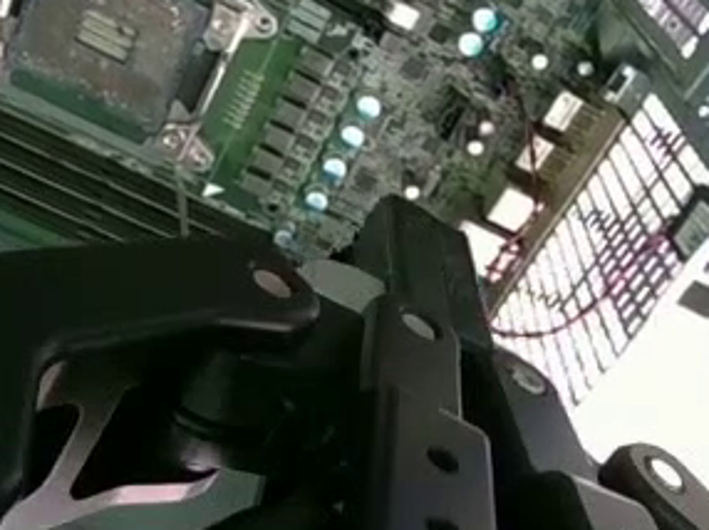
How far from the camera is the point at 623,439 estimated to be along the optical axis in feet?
0.77

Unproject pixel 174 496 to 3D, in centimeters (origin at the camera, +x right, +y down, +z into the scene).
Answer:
(-2.1, 2.7, 11.3)

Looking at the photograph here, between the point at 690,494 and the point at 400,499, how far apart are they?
0.05 m

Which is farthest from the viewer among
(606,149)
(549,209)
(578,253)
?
(549,209)

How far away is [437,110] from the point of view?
35.7 centimetres

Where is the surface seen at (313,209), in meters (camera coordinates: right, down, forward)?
(-0.016, -0.021, 0.376)

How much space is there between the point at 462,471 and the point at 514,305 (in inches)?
9.82

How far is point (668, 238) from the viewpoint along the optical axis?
0.23 m

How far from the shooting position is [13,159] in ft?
1.21

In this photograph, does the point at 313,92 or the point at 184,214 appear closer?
the point at 313,92

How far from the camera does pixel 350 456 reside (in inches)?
3.87

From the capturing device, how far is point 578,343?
25.9cm

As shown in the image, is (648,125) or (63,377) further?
(648,125)

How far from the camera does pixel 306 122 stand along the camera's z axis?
1.177 feet

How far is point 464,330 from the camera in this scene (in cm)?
13.8

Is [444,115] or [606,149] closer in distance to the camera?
[606,149]

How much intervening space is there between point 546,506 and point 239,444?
3.6cm

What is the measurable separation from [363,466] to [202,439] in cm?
2.9

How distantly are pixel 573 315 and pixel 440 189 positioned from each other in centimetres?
10.6

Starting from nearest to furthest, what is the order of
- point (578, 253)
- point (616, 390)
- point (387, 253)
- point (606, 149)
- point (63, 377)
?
point (63, 377) → point (387, 253) → point (616, 390) → point (578, 253) → point (606, 149)

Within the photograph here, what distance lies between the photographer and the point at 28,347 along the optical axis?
0.287ft

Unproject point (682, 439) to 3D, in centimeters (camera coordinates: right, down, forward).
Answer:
(15.0, 8.0, 44.7)
